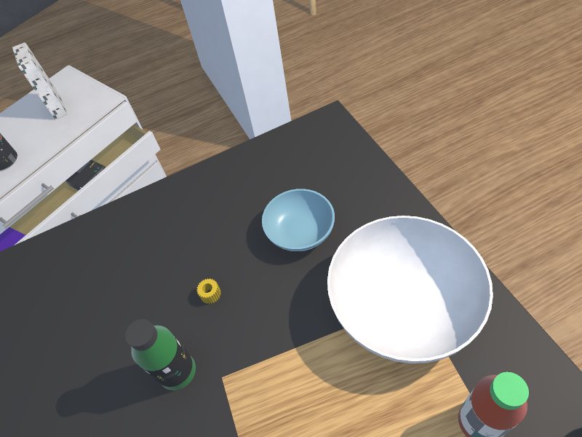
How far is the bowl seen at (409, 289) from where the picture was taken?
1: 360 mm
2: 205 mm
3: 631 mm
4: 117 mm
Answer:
3: 631 mm
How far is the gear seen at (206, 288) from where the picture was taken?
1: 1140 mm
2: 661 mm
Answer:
2: 661 mm
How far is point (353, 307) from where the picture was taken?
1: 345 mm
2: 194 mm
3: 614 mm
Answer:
3: 614 mm
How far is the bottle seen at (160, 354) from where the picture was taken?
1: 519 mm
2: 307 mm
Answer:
1: 519 mm
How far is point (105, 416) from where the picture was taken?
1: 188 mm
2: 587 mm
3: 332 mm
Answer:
2: 587 mm
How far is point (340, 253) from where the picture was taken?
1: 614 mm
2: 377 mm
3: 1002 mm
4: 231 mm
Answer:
1: 614 mm
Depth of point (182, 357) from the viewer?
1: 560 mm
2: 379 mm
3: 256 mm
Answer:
1: 560 mm
